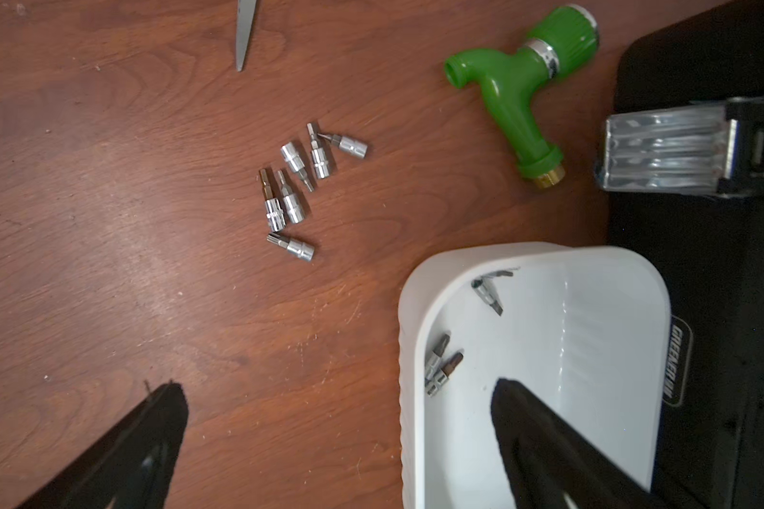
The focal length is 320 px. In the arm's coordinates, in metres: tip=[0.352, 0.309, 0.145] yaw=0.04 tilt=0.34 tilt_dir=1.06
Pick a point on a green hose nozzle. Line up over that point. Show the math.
Green hose nozzle: pixel (560, 46)
Spot straight below the gripper: (307, 259)
Gap right in the image ~ 0.152 m
Gap up in the image ~ 0.129 m
Image right, in the arm's axes = (cos(yaw), sin(yaw)) = (cos(0.04), sin(0.04)) = (0.999, 0.040)
Image up, in the arm's axes = (-sin(yaw), cos(yaw)) = (-0.040, 0.999)
Move = gap right * image right + gap up * image up = 0.152 * (0.999, 0.040) + 0.129 * (-0.040, 0.999) = (0.147, 0.135) m
Goal = tip + move = (0.352, 0.309) + (0.147, 0.135) = (0.499, 0.444) m
Distance to move = sqrt(0.147**2 + 0.135**2) = 0.200 m
Lined up already (within 0.02 m)? 0.200 >= 0.02, so no
